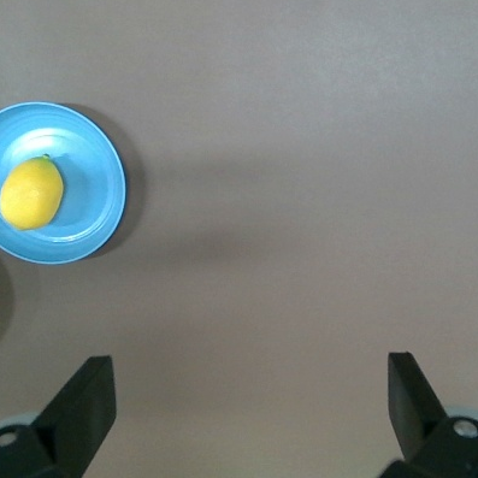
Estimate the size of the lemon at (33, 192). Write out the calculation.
Real size ≈ 7.8 cm
Edge pixels: (6, 220), (57, 169)
Apparent size = √((57 − 6)² + (220 − 169)²) = 72 px
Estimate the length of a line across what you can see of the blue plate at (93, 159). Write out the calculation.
Real size ≈ 19.6 cm
Edge pixels: (44, 102), (44, 264)
Apparent size = 264 − 102 = 162 px
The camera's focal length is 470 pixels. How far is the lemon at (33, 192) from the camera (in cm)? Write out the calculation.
Depth = focal length × real size ÷ apparent size = 470 × 7.8 ÷ 72 = 50.9 cm
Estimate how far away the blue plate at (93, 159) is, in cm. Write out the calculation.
Depth = focal length × real size ÷ apparent size = 470 × 19.6 ÷ 162 = 56.9 cm
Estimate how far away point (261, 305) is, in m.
0.603
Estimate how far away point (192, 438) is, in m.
0.636
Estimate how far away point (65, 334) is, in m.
0.614
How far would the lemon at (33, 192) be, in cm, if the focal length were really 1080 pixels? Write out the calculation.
Depth = focal length × real size ÷ apparent size = 1080 × 7.8 ÷ 72 = 117.0 cm
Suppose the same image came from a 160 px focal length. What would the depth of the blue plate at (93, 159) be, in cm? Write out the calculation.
Depth = focal length × real size ÷ apparent size = 160 × 19.6 ÷ 162 = 19.4 cm
